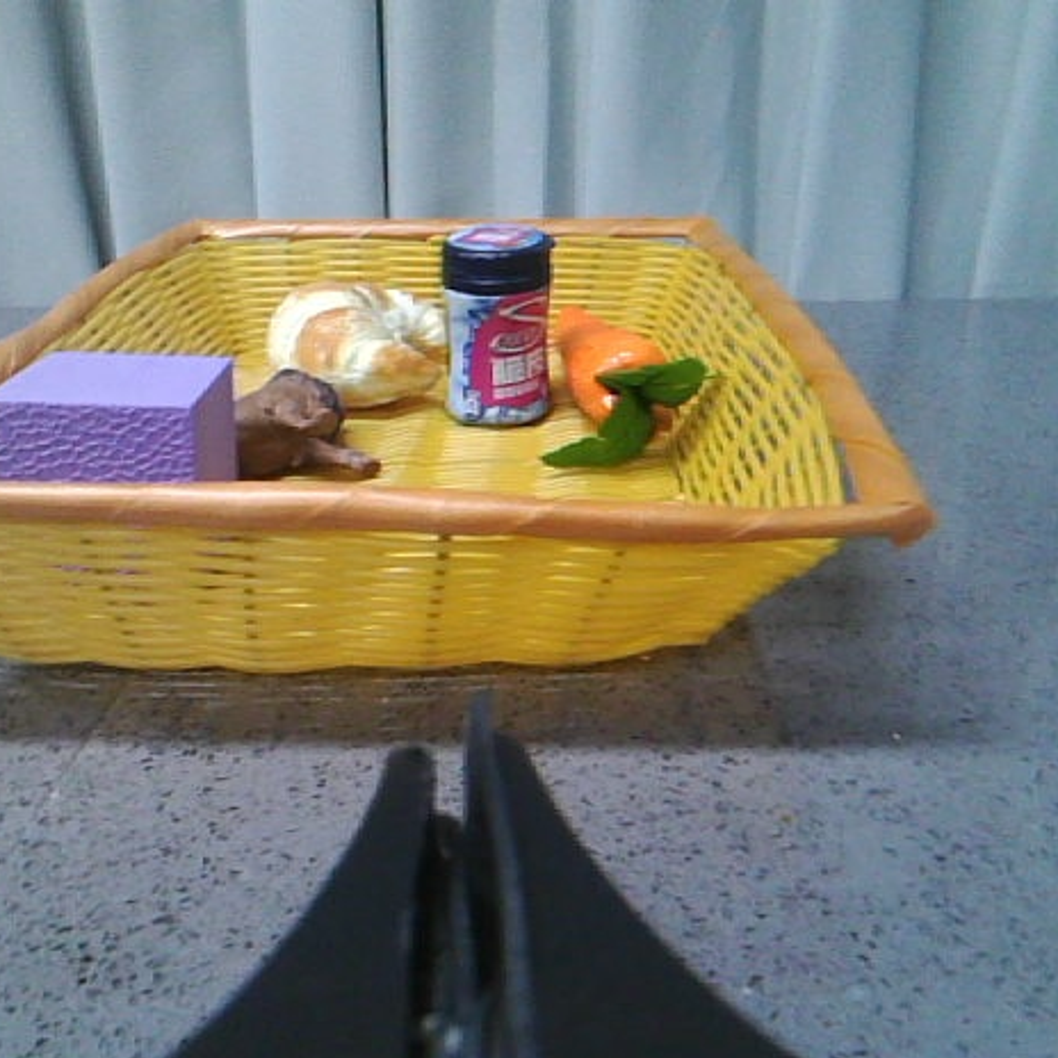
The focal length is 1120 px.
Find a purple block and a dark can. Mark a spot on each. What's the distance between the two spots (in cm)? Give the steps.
Purple block: at (87, 416), depth ≈ 31.6 cm
Dark can: at (498, 263), depth ≈ 46.1 cm
Offset in the image plane ≈ 14.5 cm
Depth offset = 46.1 − 31.6 = 14.5 cm
Total distance = √(offset in the image plane² + depth offset²) = √(14.5² + 14.5²) = 20.5 cm
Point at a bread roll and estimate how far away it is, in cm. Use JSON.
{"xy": [370, 340], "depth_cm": 50.0}
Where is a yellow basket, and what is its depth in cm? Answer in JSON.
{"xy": [468, 557], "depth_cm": 25.5}
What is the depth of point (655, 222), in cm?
59.8
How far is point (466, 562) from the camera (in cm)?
25.6
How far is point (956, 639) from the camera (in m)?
0.33
